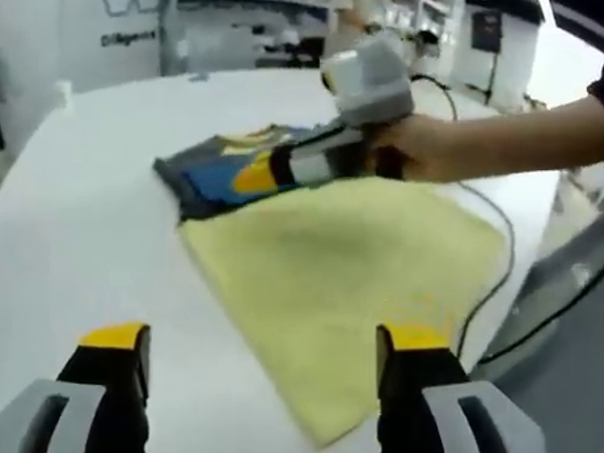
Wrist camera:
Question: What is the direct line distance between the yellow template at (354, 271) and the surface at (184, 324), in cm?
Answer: 16.1 cm or so.

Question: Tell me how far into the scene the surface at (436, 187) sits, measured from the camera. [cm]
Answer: That's 43.1 cm.

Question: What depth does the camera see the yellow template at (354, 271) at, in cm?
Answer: It's about 26.5 cm away.

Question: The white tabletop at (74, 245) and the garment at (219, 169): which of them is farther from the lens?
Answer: I'd go with the garment.

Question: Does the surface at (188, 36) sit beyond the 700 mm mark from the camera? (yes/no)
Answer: yes

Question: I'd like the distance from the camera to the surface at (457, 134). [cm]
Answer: It's 19.6 cm away.

